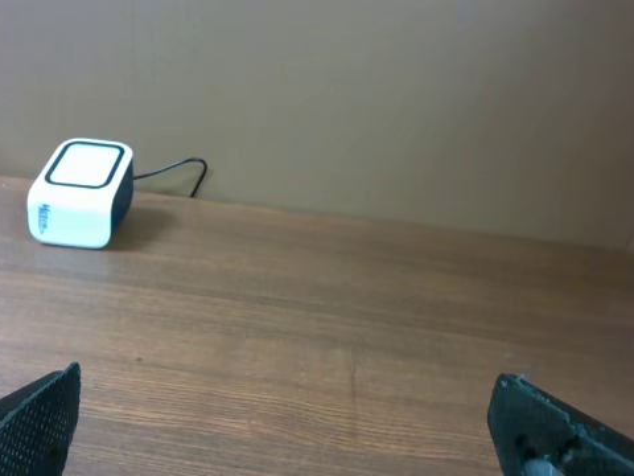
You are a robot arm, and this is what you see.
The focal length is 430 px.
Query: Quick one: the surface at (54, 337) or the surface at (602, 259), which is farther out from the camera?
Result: The surface at (602, 259)
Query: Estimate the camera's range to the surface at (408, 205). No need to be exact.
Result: 0.65 meters
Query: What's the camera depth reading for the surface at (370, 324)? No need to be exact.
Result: 0.42 meters
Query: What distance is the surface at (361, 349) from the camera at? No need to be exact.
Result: 0.38 meters
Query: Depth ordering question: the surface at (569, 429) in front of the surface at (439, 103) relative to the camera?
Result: Yes
